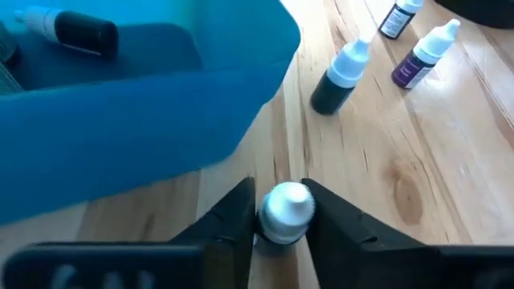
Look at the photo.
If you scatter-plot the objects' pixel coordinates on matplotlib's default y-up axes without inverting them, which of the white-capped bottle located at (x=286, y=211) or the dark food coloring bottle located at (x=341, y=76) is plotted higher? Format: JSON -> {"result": "the white-capped bottle"}
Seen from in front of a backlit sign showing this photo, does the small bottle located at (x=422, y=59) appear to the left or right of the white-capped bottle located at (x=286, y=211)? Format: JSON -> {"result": "right"}
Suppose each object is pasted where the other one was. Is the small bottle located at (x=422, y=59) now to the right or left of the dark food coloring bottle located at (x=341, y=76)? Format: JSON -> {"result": "left"}
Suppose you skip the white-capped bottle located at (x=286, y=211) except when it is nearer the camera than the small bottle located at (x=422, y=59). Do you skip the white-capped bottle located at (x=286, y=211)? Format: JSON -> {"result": "no"}
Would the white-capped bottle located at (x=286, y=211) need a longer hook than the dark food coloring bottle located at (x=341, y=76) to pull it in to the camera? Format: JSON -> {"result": "no"}
